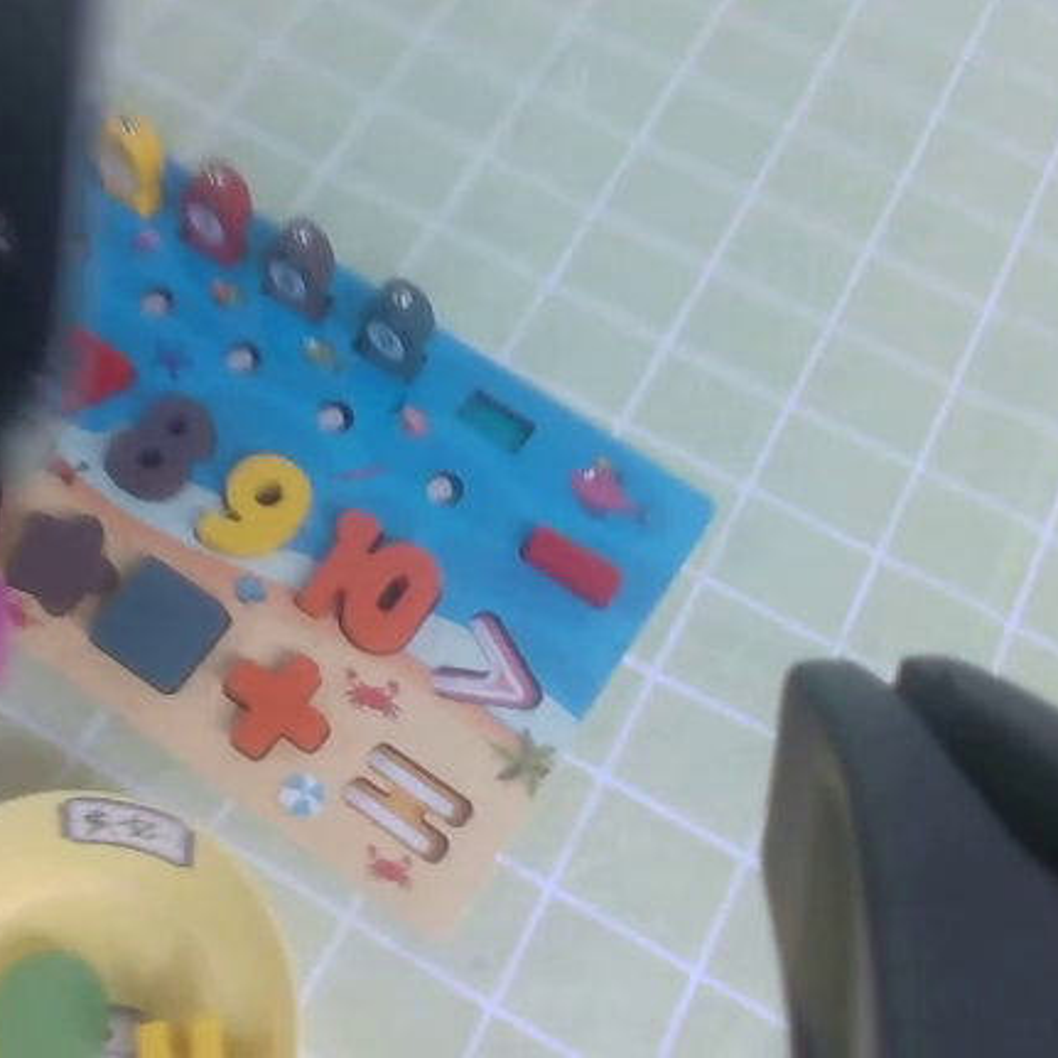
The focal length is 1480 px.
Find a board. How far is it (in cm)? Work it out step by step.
Position in the image: (354, 568)
Edge pixels: (76, 368), (580, 723)
Size in the image = sqrt((580 - 76)^2 + (723 - 368)^2) = 616 px
Real size: about 20.3 cm
Depth = focal length * real size / size in the image = 1480 * 20.3 / 616 = 48.8 cm
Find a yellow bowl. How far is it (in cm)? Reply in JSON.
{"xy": [99, 875], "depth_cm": 42.3}
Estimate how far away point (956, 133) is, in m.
0.585
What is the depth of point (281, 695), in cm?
45.6
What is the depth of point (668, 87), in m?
0.586
